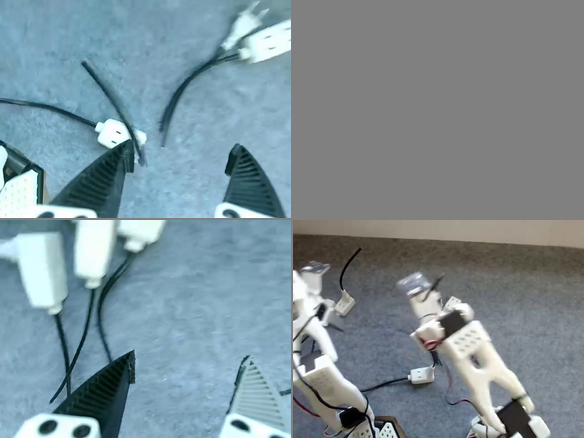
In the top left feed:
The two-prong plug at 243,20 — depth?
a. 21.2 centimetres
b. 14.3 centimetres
a
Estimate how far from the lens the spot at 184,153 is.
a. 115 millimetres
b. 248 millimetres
b
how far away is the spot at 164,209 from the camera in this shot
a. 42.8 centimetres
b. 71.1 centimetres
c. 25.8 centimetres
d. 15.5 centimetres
c
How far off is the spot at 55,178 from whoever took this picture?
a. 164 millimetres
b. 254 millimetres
b
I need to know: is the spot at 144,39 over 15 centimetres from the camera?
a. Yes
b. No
a
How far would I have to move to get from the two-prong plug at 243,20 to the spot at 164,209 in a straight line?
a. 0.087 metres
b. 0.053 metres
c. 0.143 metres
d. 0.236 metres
d
